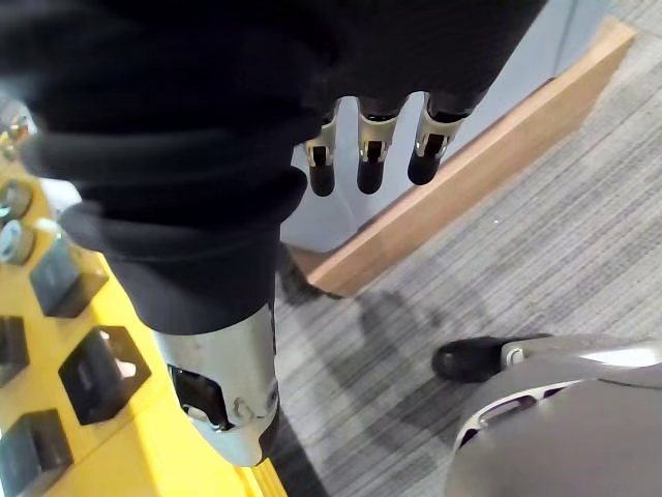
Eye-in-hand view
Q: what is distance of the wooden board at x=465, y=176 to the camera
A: 44.7 cm
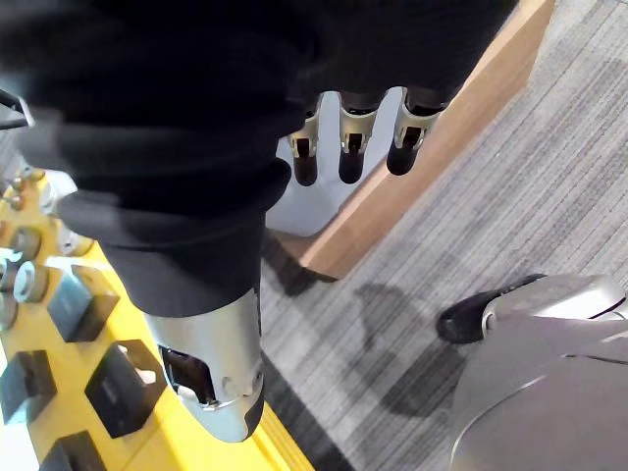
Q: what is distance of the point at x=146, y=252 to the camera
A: 5.3 cm
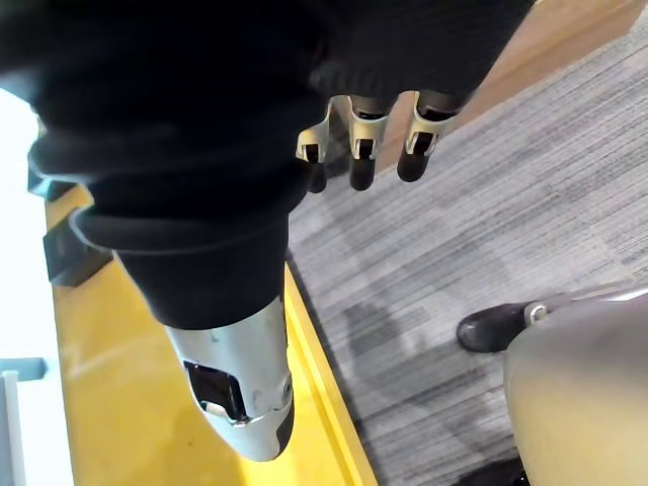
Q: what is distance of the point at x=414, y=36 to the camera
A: 6.3 cm
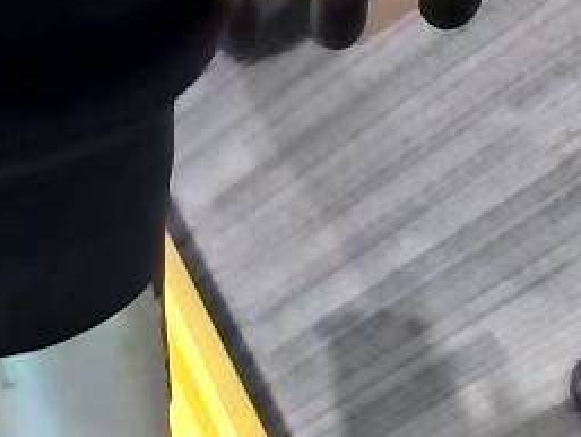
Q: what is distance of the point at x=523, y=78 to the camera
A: 60.5 cm
